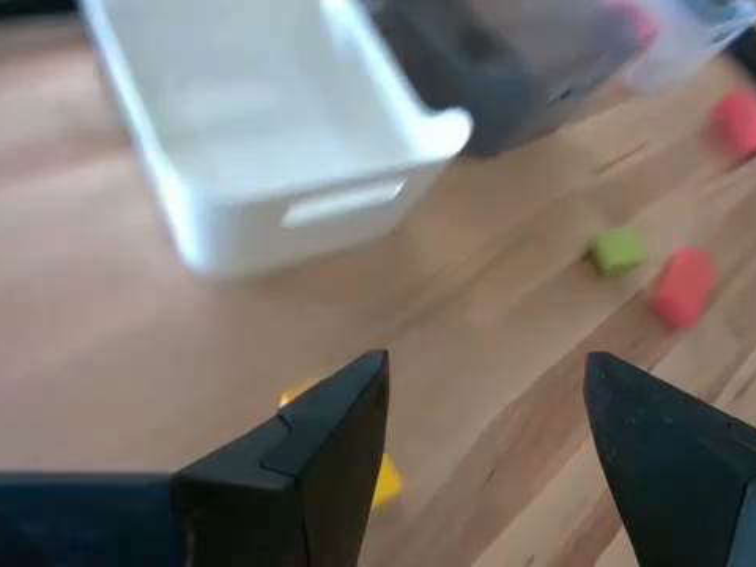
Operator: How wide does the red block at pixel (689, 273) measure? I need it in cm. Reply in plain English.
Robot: The real-world width of the red block at pixel (689, 273) is close to 3.6 cm.
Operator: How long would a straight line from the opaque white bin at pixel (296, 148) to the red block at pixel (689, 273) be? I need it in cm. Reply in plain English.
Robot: Measured in 3D, the distance from the opaque white bin at pixel (296, 148) to the red block at pixel (689, 273) is 28.5 cm.
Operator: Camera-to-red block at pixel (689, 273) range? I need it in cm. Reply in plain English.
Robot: The z-distance from the camera to the red block at pixel (689, 273) is 37.2 cm.
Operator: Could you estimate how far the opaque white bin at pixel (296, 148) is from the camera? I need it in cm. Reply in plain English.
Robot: The depth of the opaque white bin at pixel (296, 148) is 30.4 cm.
